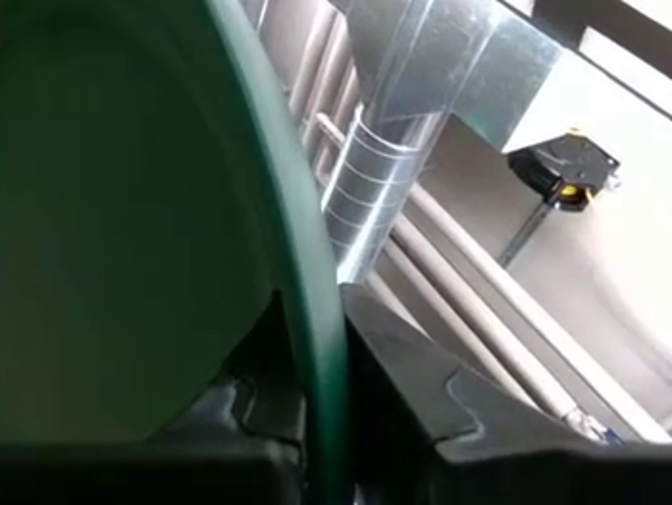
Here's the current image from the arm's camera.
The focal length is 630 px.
From where the picture was taken, pixel [334, 415] is about 77 millimeters away.
The z-distance from the camera to pixel [10, 182] is 160 millimeters.
Of pixel [366, 482] and pixel [655, 278], the more remote from the camera is pixel [655, 278].
distance from pixel [334, 415] to pixel [366, 482] is roughly 9 millimeters
